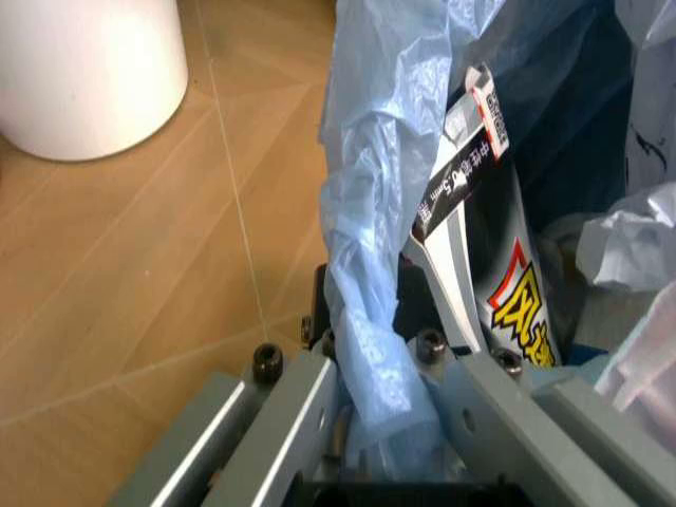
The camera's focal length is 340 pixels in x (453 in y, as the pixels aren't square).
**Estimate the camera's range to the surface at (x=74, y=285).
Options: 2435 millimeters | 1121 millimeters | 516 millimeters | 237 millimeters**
516 millimeters

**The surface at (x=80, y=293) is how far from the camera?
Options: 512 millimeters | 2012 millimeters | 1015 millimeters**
512 millimeters

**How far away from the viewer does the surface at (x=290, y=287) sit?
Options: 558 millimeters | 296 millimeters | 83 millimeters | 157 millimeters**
558 millimeters

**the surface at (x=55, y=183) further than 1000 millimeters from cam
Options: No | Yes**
No

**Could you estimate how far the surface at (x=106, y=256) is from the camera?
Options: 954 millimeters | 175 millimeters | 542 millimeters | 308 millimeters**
542 millimeters

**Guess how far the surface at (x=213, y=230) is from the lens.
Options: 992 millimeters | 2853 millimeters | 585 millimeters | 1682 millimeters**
585 millimeters

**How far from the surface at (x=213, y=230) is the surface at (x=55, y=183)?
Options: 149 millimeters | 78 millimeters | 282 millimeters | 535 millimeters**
282 millimeters

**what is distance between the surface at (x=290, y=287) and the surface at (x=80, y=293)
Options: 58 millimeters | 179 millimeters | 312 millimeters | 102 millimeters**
312 millimeters

